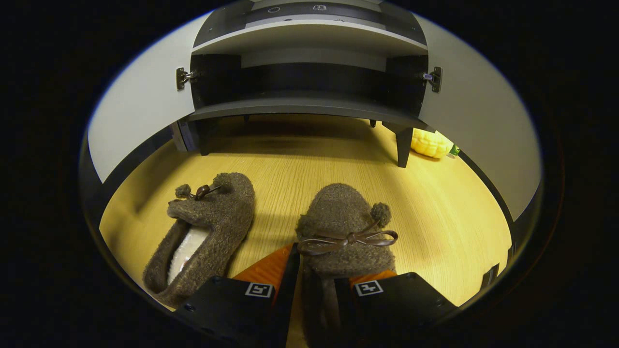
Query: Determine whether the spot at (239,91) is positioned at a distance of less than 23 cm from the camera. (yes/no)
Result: no
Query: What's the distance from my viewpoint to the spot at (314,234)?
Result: approximately 11.5 cm
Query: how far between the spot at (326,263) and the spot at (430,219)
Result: approximately 20.8 cm
